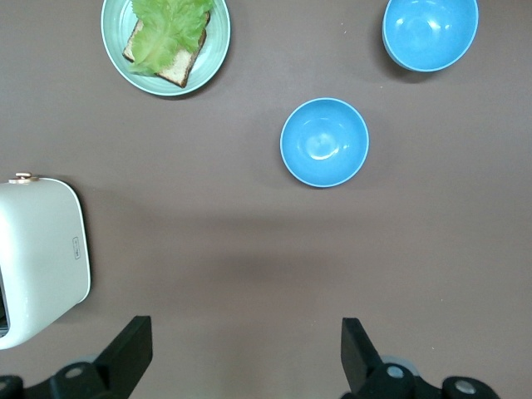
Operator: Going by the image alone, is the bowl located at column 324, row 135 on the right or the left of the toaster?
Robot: right
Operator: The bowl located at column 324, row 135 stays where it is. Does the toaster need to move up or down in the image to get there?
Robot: up
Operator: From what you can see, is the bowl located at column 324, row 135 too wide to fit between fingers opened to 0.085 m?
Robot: Yes
